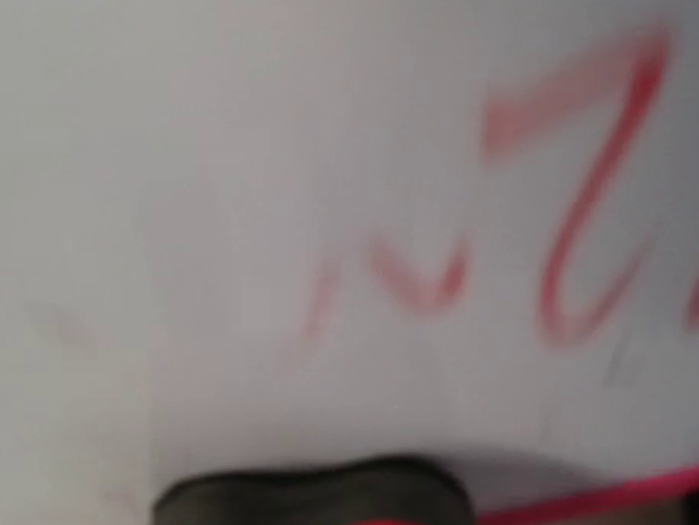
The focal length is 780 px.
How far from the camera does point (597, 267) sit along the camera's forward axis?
0.07 meters

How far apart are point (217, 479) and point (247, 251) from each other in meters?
0.04

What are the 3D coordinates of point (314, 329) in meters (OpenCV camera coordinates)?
(-0.003, 0.006, 0.075)

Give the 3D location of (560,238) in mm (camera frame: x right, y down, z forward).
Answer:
(19, -2, 69)

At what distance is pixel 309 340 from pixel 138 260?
0.02 metres

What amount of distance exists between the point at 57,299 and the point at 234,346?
0.058ft

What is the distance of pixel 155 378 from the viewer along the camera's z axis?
7.8cm

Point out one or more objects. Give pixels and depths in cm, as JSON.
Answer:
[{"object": "board", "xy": [211, 114], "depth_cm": 5.6}]

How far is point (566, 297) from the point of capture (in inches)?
2.96

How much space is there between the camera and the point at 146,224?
63 mm

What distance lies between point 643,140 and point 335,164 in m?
0.03

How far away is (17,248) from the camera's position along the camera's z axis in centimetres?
6.4

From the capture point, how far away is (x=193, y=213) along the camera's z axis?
0.06m

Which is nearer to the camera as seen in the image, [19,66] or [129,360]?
[19,66]

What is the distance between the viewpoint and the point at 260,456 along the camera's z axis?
89mm

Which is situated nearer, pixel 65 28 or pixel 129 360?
pixel 65 28

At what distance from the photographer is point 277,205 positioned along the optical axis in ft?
0.21
